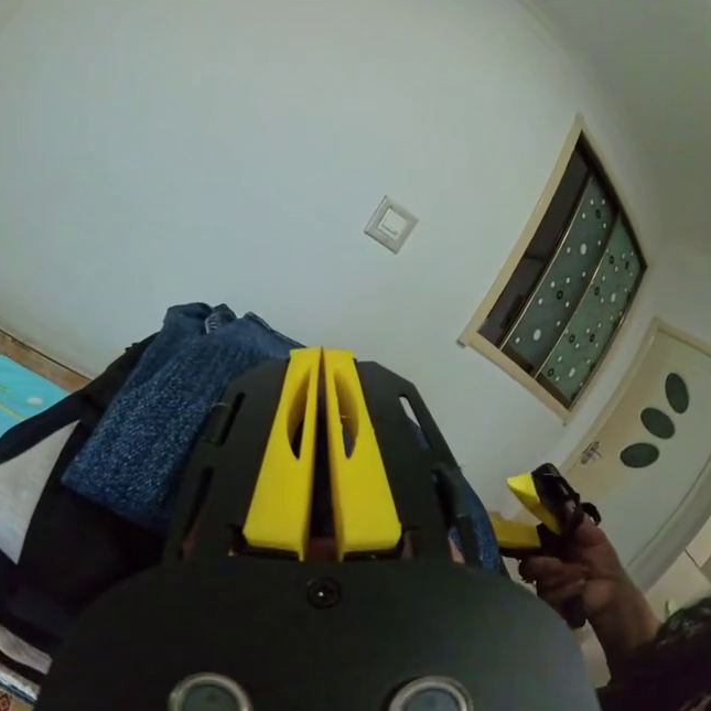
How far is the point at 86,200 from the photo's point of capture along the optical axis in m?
1.023

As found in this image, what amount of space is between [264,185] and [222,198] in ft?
0.658

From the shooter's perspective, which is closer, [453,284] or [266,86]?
[266,86]

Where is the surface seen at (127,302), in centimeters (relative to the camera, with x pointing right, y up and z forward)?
(-115.7, 27.8, 129.2)

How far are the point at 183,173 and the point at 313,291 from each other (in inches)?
33.22

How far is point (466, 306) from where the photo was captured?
1.711m

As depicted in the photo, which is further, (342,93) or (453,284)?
(453,284)

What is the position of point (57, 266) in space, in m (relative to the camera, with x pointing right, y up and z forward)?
(-1.556, 0.489, 1.104)

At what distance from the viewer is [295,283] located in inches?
57.25

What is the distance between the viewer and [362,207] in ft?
4.479

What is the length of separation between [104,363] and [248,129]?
4.797 ft

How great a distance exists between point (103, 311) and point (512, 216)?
228.1 centimetres

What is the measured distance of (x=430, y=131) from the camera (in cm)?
126.2

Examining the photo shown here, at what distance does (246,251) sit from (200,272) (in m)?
0.250

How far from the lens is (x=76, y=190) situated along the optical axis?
983 mm

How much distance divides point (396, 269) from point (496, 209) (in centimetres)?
66.3

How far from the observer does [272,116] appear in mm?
1100

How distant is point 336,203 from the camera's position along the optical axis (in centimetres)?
133.1

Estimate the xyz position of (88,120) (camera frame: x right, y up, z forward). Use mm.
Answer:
(-1233, 1161, 854)

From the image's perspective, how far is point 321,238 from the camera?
1.387 m
